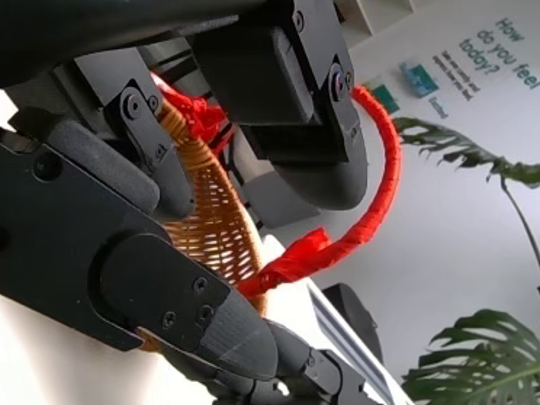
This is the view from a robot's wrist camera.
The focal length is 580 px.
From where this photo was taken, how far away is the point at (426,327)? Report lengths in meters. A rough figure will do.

2.86 m

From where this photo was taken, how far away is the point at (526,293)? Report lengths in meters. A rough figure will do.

2.72 m

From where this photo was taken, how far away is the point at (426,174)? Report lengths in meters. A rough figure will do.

3.34 m

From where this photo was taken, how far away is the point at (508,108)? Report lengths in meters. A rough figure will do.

3.32 m

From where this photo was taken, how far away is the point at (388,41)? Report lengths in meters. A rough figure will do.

4.14 m

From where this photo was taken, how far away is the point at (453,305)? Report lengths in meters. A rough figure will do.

2.85 m

